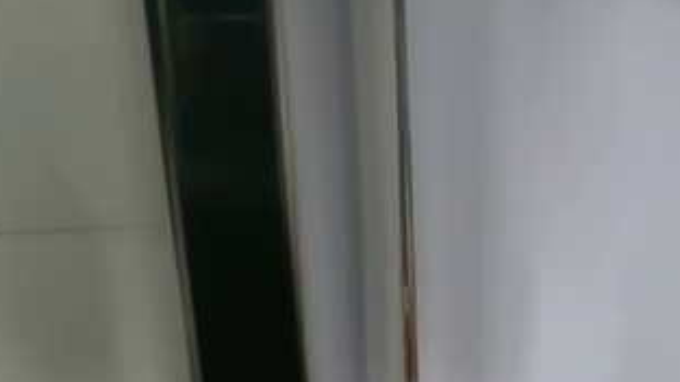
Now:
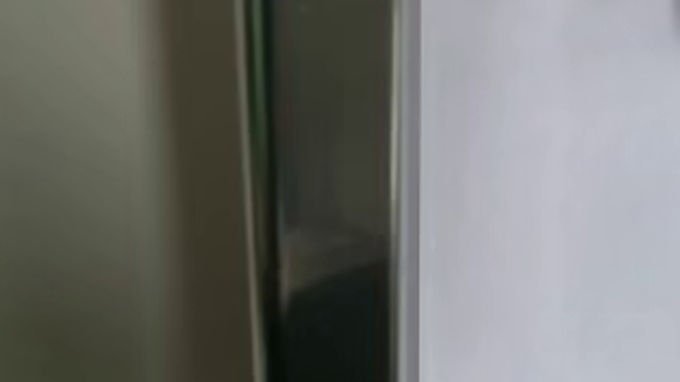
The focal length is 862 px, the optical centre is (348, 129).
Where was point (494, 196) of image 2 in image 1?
out of view
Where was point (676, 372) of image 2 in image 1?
out of view
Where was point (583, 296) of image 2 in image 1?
out of view
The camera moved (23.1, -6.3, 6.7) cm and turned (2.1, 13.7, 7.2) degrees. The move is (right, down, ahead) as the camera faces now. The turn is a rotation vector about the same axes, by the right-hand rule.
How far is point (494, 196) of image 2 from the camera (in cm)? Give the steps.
Same point in image 1: out of view, so can't triangulate
Depth by eye ≈ 10.9 cm
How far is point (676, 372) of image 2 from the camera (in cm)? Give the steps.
Same point in image 1: out of view, so can't triangulate
Depth by eye ≈ 12.6 cm
